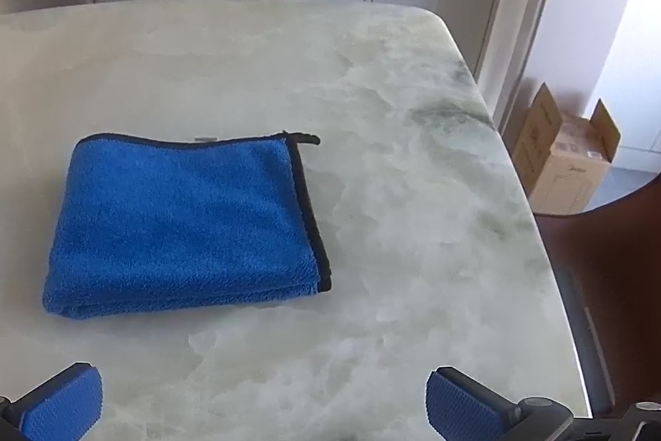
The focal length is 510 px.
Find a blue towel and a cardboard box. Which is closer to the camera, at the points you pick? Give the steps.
Blue towel: at (158, 224), depth: about 34.1 cm
Cardboard box: at (563, 153), depth: about 111.9 cm
Depths: 34.1 < 111.9
Closer to the camera: blue towel
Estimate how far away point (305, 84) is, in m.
0.493
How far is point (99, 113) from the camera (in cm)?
46.8
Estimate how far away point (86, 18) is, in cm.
61.4
